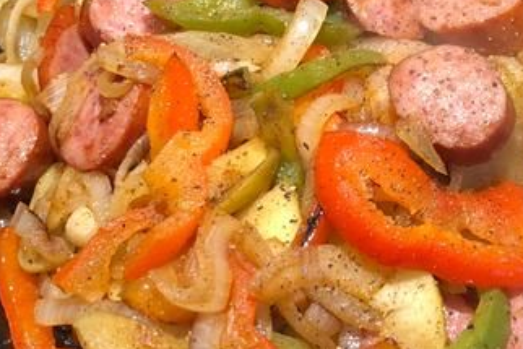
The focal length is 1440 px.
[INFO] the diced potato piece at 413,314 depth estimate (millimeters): 367
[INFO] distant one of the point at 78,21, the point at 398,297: point at 78,21
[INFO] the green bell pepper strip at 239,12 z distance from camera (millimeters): 422
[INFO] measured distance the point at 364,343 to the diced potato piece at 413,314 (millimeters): 17
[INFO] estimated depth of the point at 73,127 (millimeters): 405
